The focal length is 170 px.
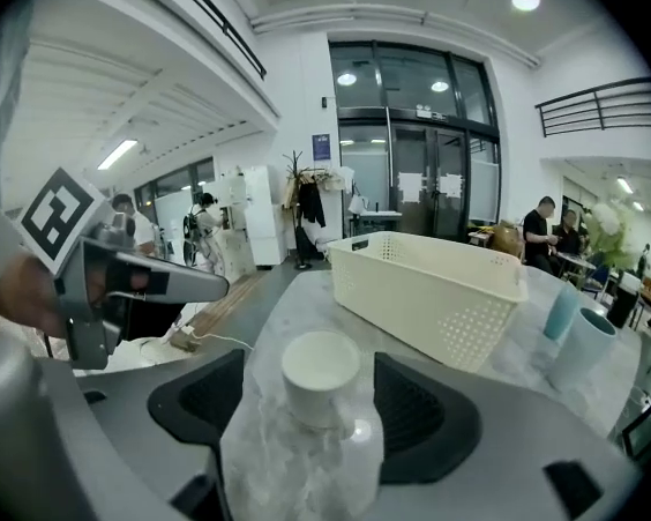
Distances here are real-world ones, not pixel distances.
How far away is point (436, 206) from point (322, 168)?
224.9 centimetres

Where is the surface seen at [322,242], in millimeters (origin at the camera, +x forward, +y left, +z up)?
(3055, 49, 325)

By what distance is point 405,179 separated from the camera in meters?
2.976

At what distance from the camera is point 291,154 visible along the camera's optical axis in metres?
2.724

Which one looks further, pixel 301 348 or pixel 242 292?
pixel 242 292

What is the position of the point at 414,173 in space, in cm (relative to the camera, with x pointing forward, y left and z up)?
(292.4, -166.9, 160.0)

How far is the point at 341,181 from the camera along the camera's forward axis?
267.7 cm

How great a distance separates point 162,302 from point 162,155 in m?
5.039

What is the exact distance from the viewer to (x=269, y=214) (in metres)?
2.569

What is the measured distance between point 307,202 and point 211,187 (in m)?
1.742

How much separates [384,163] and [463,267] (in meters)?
3.252

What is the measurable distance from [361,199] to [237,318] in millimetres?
2379

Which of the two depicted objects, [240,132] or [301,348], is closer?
[301,348]

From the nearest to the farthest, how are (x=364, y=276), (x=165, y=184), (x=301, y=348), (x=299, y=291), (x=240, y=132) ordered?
(x=301, y=348) < (x=364, y=276) < (x=299, y=291) < (x=240, y=132) < (x=165, y=184)

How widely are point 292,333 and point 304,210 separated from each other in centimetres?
270.7

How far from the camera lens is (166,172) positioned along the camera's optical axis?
3.019 m

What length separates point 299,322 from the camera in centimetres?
34.6

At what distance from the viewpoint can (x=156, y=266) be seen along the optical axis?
0.348 ft

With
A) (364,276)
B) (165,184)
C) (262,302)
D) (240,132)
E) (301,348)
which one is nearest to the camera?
(301,348)

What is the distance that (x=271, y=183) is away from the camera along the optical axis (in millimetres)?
2725

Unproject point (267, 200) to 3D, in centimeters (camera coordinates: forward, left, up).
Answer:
(260.1, 90.9, 96.1)

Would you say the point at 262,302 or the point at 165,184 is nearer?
the point at 262,302

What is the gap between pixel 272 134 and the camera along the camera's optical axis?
263.5cm
